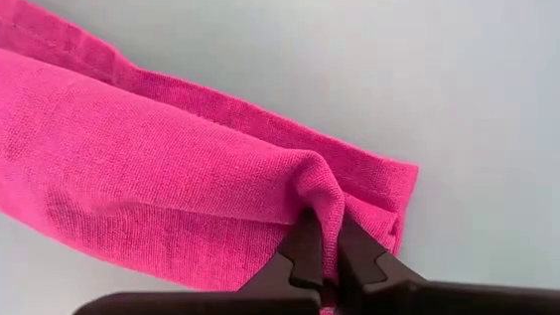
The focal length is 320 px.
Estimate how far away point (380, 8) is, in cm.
14.1
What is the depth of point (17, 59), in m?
0.14
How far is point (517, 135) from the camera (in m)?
0.13
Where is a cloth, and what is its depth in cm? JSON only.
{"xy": [146, 168], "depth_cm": 11.3}
